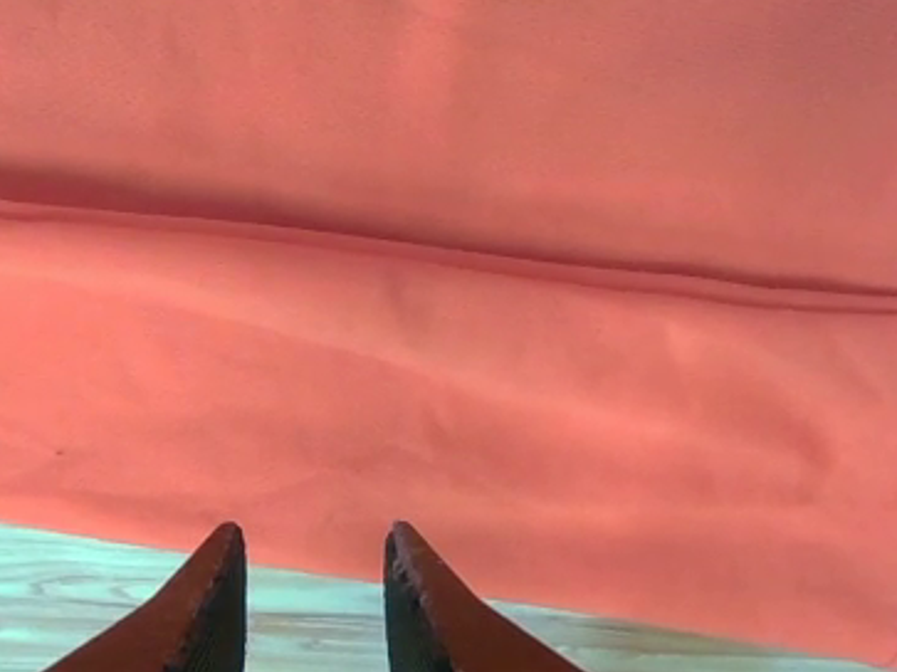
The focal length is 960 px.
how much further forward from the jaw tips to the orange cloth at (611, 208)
Approximately 3.2 in.
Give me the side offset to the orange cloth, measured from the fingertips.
Right by 2.4 in.
